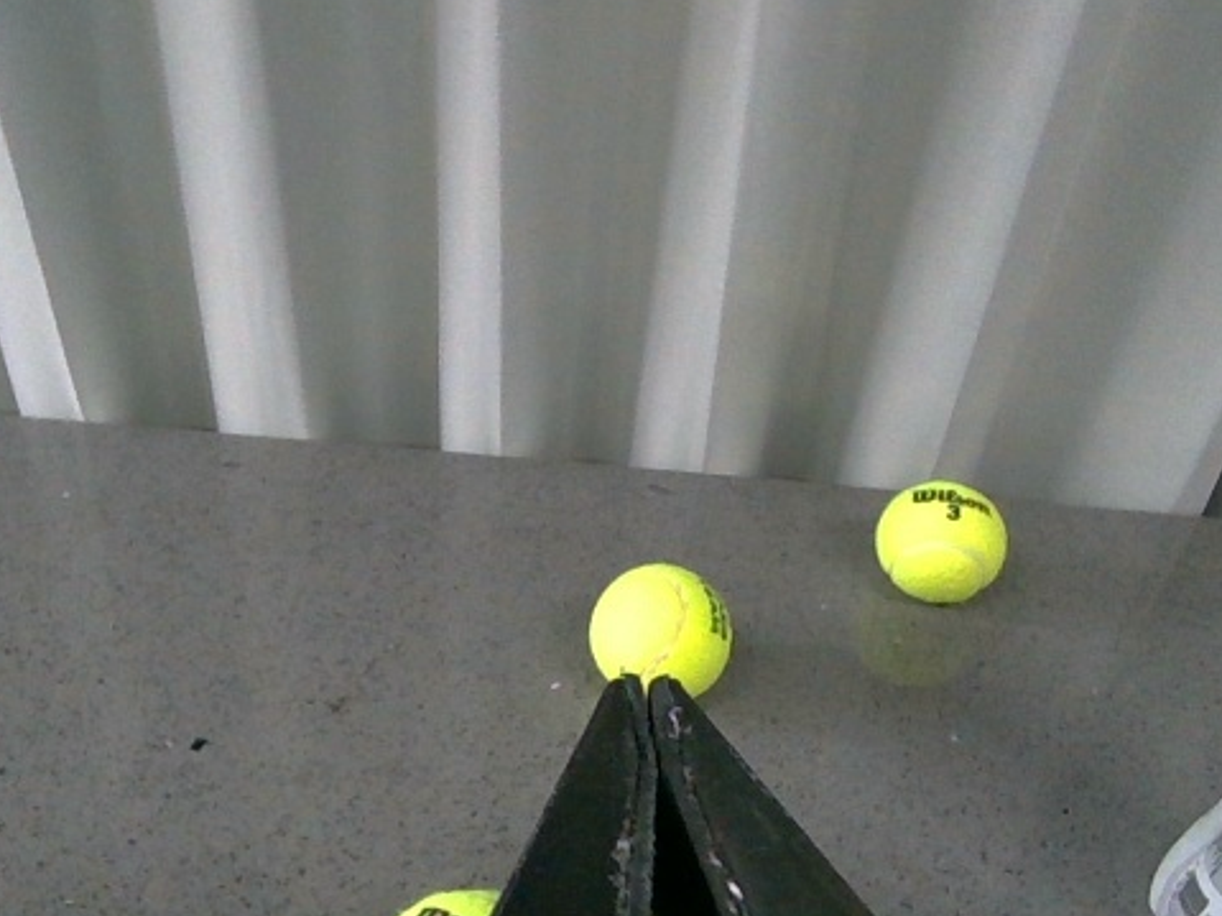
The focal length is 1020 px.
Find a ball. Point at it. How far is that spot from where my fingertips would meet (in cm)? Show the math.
Where the fingertips would meet: at (623, 719), depth ≈ 10.2 cm
Ball: at (664, 623), depth ≈ 46.1 cm
Ahead = object depth − fingertip depth = 46.1 − 10.2 = 35.9 cm
Right of the fingertips ≈ 5.0 cm
Down from the fingertips ≈ 3.2 cm
Distance = √(ahead² + right² + down²) = √(35.9² + 5.0² + 3.2²) = 36.4 cm
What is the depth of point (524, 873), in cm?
7.1
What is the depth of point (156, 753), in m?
0.448
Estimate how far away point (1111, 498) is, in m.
0.688
